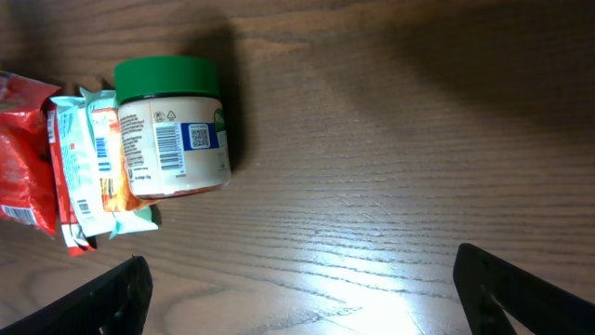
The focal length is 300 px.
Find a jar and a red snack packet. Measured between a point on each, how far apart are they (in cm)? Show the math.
Jar: pixel (170, 112), depth ≈ 18.0 cm
Red snack packet: pixel (28, 196), depth ≈ 29.0 cm
Gap in the image plane ≈ 19.5 cm
Depth gap = 29.0 - 18.0 = 11.0 cm
Total distance = sqrt(gap in the image plane^2 + depth gap^2) = sqrt(19.5^2 + 11.0^2) = 22.4 cm
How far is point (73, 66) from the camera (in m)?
0.29
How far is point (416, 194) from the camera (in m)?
0.19
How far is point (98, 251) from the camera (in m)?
0.30
